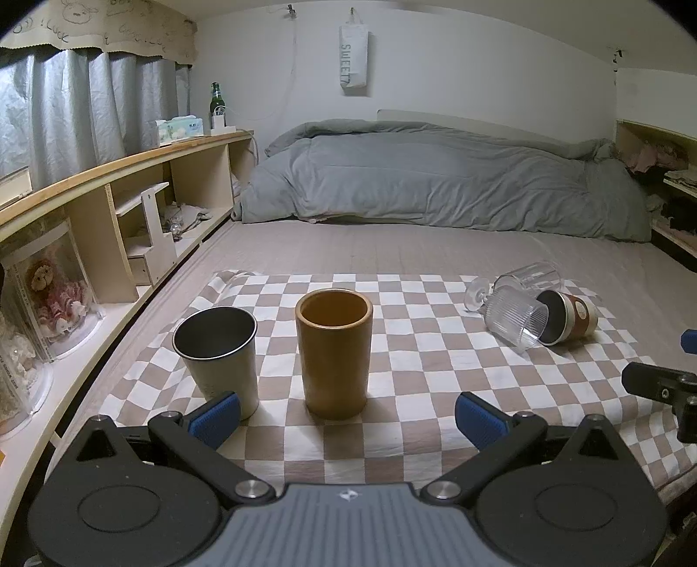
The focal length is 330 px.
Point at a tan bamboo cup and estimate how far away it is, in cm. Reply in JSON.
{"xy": [334, 353], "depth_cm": 28.3}
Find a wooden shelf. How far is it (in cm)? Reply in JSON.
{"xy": [122, 210], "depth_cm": 51.0}
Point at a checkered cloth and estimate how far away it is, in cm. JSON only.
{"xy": [405, 362], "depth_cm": 40.9}
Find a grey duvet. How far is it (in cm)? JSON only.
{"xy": [436, 179], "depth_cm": 108.2}
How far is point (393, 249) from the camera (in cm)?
92.9
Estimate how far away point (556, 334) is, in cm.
40.4
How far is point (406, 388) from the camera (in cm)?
37.2
